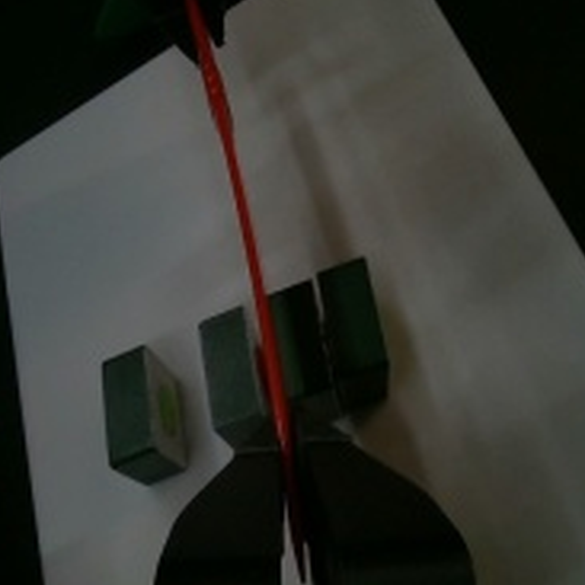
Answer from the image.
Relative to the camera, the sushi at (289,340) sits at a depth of 7.0 in.
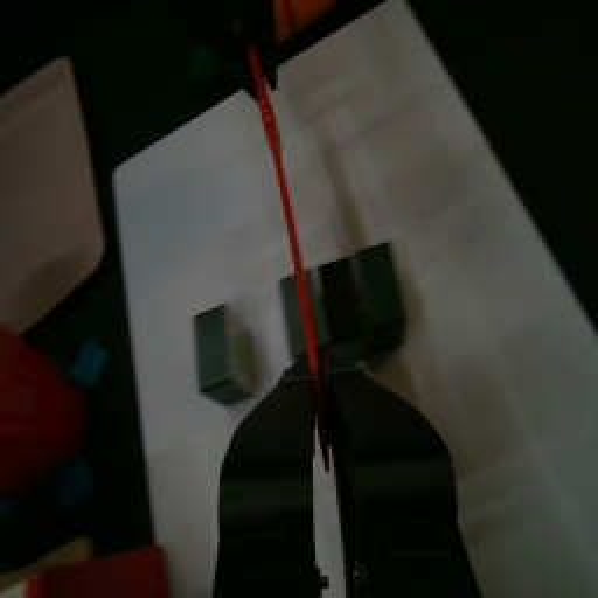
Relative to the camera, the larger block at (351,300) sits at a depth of 7.1 in.
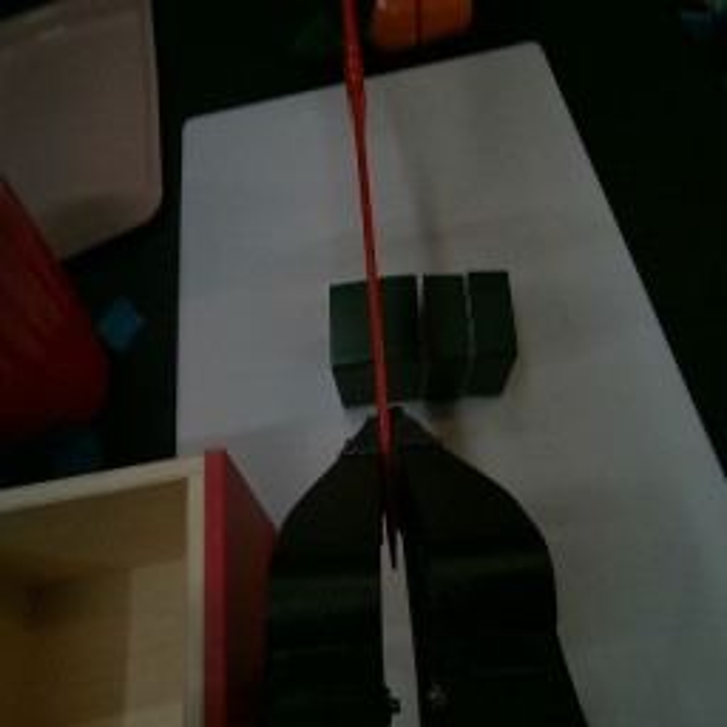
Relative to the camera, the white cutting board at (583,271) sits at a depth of 9.7 in.
